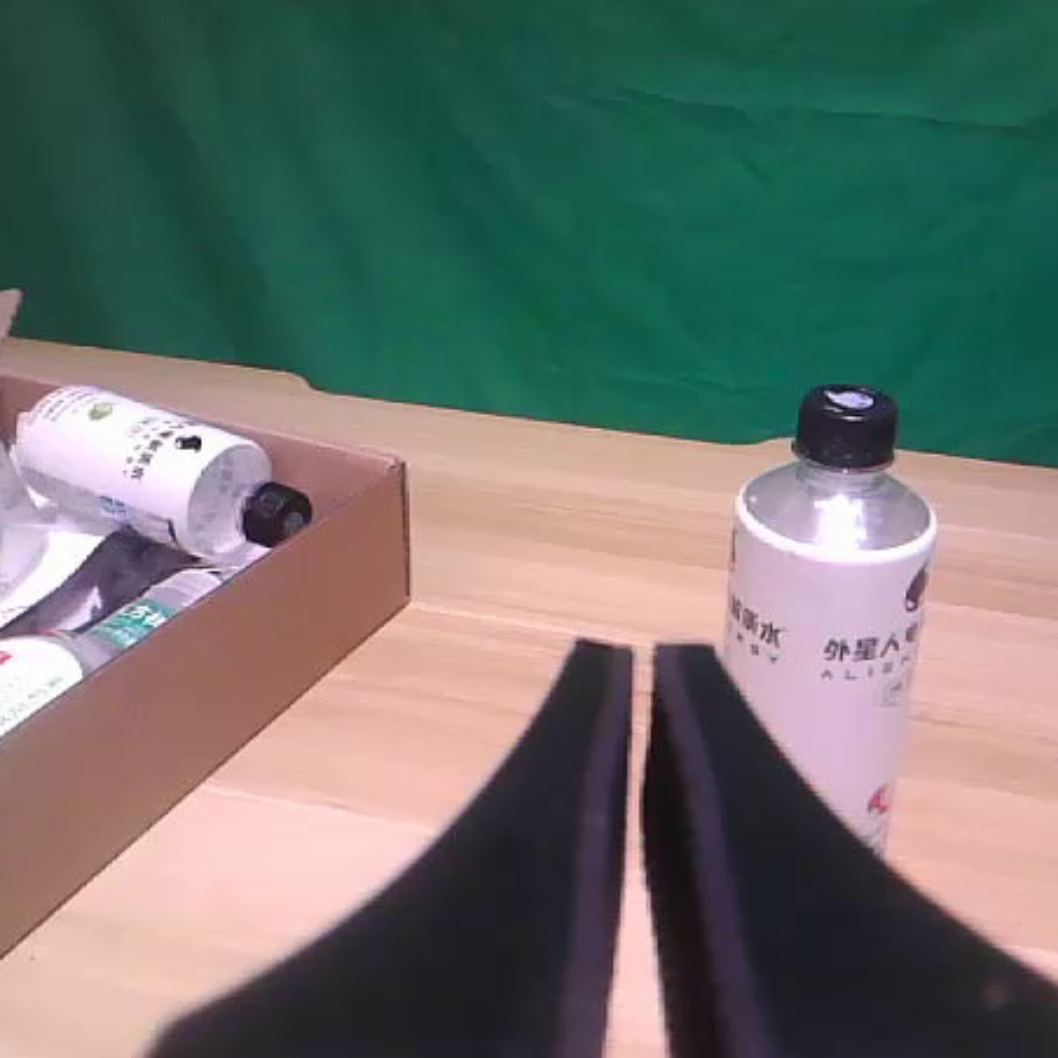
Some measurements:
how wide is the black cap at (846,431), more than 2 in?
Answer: No.
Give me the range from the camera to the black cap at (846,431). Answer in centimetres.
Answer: That's 34.6 cm.
